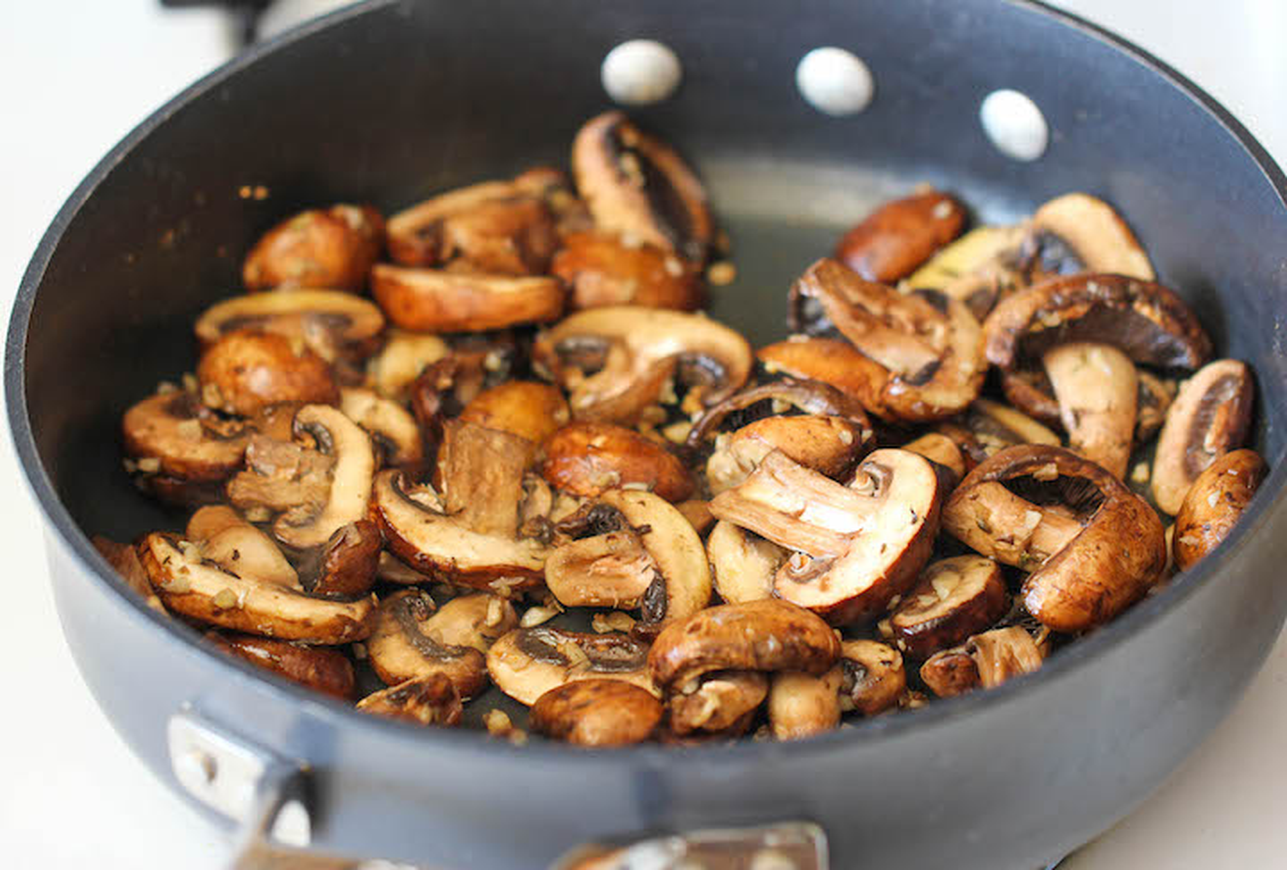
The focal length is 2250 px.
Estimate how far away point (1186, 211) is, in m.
0.493
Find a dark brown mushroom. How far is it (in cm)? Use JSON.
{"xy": [842, 529], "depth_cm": 43.0}
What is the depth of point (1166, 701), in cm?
38.3
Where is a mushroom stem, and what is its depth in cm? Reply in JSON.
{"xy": [1096, 401], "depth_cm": 47.9}
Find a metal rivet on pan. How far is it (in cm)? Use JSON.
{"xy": [835, 81], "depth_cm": 54.0}
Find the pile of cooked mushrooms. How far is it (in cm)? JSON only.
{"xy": [680, 461], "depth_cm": 46.5}
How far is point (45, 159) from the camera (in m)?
0.576
